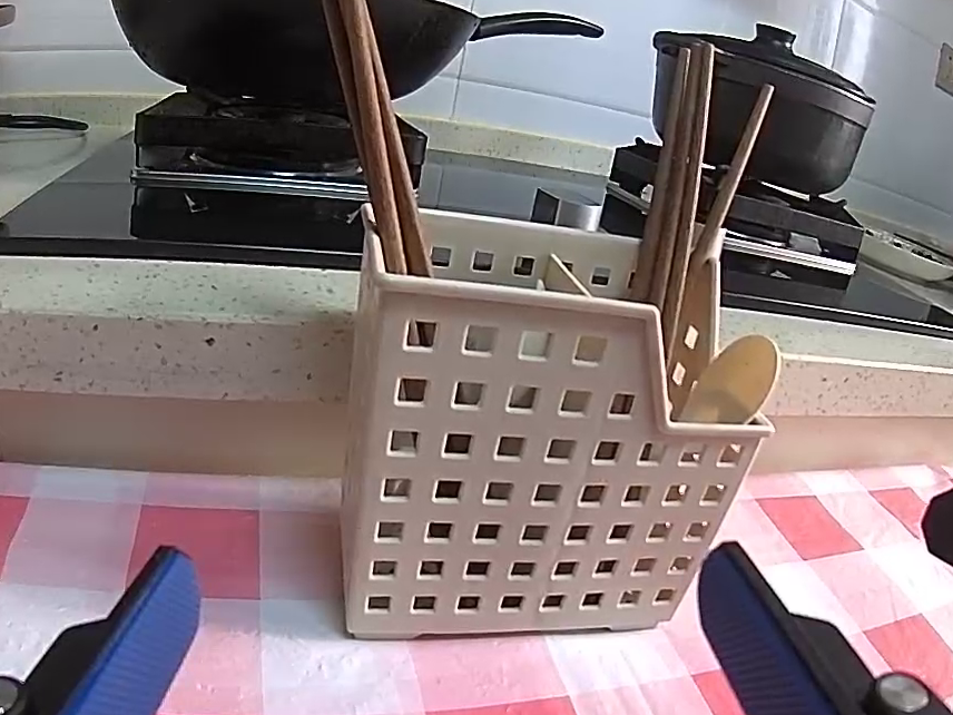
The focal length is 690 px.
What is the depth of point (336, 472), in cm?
33.8
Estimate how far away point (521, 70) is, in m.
0.833
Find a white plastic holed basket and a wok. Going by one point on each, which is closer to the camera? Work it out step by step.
White plastic holed basket: at (522, 480), depth ≈ 22.3 cm
Wok: at (226, 32), depth ≈ 39.1 cm
Depths: 22.3 < 39.1
Answer: white plastic holed basket
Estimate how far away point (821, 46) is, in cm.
90.2
